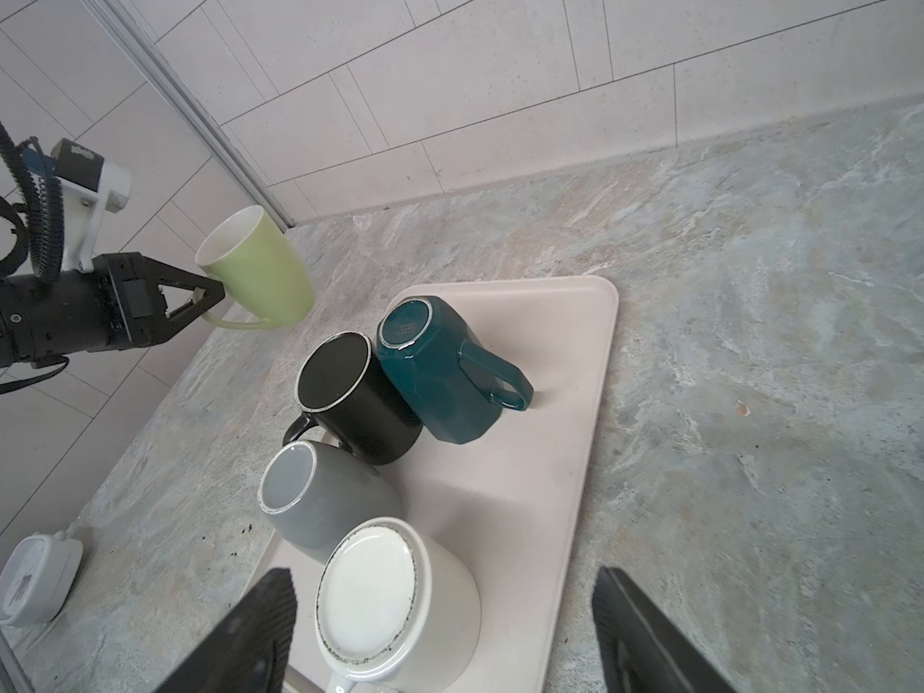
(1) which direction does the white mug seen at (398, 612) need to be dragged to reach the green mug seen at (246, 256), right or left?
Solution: left
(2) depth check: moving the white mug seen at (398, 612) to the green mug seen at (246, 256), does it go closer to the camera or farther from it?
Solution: farther
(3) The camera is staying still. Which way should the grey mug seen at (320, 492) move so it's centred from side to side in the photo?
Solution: right
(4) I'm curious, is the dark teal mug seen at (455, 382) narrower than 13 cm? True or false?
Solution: true
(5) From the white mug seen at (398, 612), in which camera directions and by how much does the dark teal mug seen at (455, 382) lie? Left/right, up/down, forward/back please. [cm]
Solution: right by 3.5 cm, then up by 11.3 cm, then forward by 9.4 cm
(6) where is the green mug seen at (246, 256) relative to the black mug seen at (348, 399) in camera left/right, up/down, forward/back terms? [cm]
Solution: left by 11.6 cm, then up by 12.3 cm, then forward by 6.9 cm
